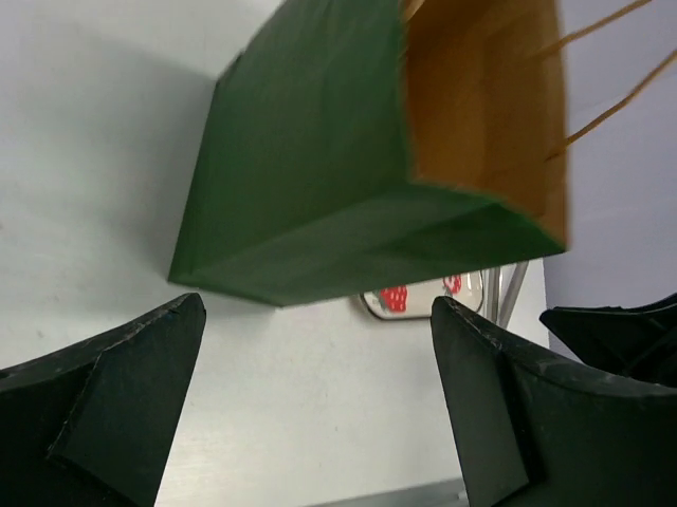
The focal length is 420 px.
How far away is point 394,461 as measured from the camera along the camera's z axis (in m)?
0.480

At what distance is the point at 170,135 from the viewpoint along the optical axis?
36.1cm

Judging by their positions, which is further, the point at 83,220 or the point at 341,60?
the point at 83,220

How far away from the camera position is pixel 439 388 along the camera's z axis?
554 millimetres

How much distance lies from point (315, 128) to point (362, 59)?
3.9cm

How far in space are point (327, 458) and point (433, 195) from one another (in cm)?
35.2

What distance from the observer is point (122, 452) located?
0.306 feet

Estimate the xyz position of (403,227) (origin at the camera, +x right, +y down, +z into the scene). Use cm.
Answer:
(3.3, -1.3, 18.6)

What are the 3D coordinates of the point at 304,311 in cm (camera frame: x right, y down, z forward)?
(-2.7, 5.5, 42.9)

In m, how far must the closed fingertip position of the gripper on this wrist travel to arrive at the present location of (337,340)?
0.313

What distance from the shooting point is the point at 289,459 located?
0.390 metres

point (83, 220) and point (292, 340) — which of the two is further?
point (292, 340)

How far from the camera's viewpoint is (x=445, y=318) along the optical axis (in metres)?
0.130

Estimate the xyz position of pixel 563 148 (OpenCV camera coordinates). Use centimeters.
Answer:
(13.1, -6.1, 23.2)

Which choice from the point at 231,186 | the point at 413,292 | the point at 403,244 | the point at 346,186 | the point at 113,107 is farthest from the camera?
the point at 413,292

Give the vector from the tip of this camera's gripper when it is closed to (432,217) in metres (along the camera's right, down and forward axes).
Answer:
(0.048, -0.034, 0.024)

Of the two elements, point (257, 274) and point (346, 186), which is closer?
point (346, 186)

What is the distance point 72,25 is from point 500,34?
1.048 ft

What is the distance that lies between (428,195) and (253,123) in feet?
0.530

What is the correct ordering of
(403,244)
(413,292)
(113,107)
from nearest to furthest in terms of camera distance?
(403,244) < (113,107) < (413,292)

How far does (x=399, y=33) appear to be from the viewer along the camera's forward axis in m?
0.153

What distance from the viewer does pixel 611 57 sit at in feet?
2.396

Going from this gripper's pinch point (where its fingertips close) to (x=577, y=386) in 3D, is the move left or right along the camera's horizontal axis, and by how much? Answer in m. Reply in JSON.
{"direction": "right", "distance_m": 0.045}

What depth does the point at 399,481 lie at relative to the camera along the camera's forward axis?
18.91 inches

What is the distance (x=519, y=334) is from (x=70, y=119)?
71.2 centimetres

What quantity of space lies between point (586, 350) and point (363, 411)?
0.759 feet

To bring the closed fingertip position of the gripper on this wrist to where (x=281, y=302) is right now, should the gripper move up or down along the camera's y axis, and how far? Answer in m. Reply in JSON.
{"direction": "down", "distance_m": 0.025}
